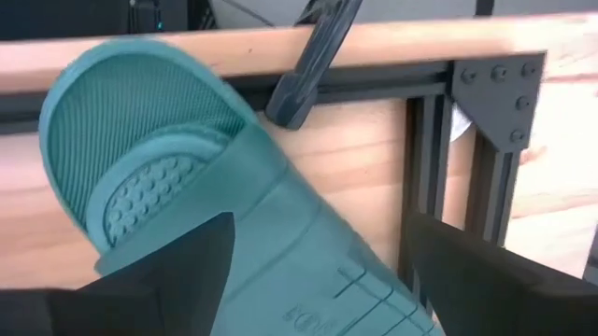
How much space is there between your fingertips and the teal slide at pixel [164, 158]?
Around 0.076 m to the teal slide at pixel [164, 158].
